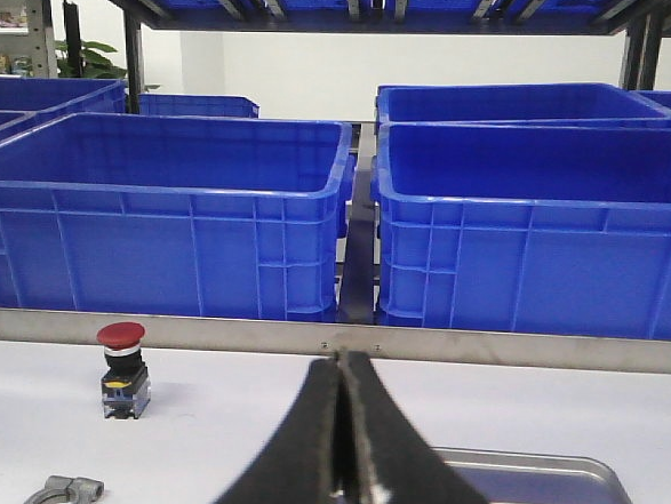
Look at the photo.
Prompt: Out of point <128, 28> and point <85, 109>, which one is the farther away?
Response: point <128, 28>

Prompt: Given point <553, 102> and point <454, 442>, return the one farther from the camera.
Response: point <553, 102>

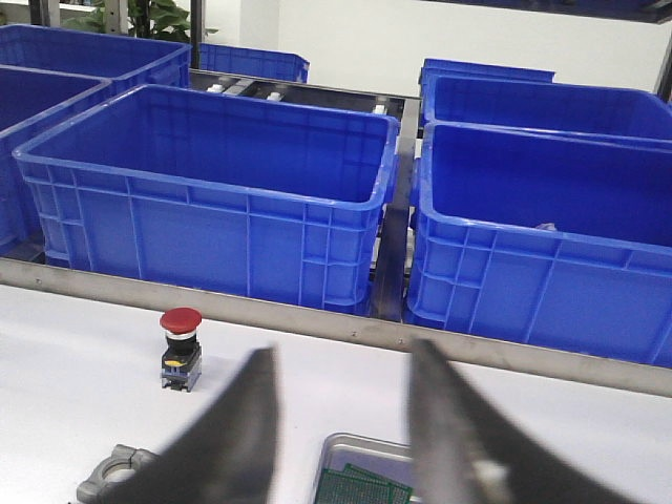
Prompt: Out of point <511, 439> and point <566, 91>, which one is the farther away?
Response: point <566, 91>

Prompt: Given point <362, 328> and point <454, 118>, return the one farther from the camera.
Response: point <454, 118>

